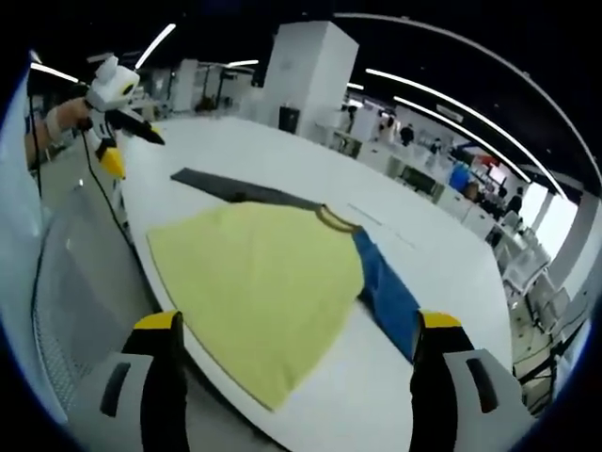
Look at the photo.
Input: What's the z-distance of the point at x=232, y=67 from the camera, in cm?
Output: 547.5 cm.
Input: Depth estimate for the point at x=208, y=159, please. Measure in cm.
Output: Roughly 68.6 cm from the viewpoint.
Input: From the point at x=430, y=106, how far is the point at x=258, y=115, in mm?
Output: Around 5915 mm.
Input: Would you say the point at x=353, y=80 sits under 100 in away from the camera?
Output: nope
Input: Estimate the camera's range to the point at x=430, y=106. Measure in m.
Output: Roughly 4.790 m from the viewpoint.
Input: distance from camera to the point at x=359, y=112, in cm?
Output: Looks like 220.6 cm.
